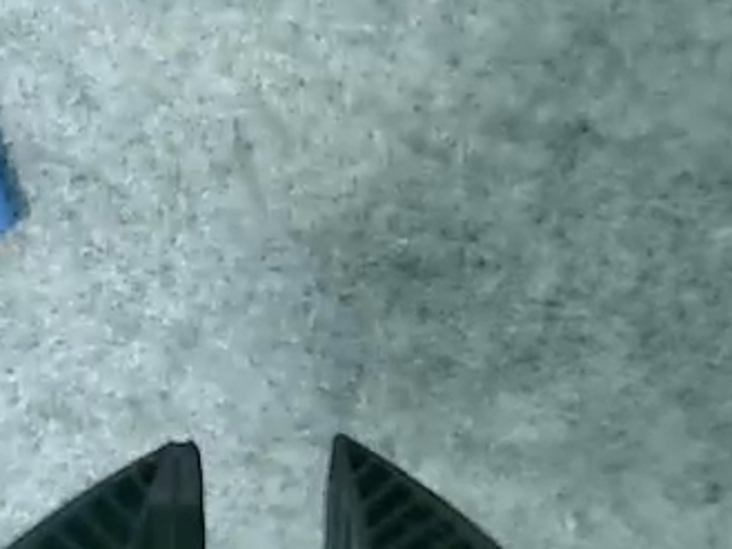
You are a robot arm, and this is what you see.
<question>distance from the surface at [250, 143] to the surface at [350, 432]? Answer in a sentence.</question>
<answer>The actual distance between the surface at [250, 143] and the surface at [350, 432] is close to 0.049 m.</answer>
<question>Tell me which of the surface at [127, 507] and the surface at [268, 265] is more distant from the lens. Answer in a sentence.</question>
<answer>Depth comparison of the surface at [127, 507] and the surface at [268, 265]: the farther is the surface at [268, 265].</answer>
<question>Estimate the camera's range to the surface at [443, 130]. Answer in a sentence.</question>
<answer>From the lens, the surface at [443, 130] is about 0.158 m away.</answer>
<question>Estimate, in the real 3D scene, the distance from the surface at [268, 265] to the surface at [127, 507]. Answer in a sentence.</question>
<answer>From the surface at [268, 265] to the surface at [127, 507] it is 0.055 m.</answer>
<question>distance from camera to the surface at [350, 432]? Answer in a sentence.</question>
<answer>From where the picture was taken, the surface at [350, 432] is about 0.164 m away.</answer>
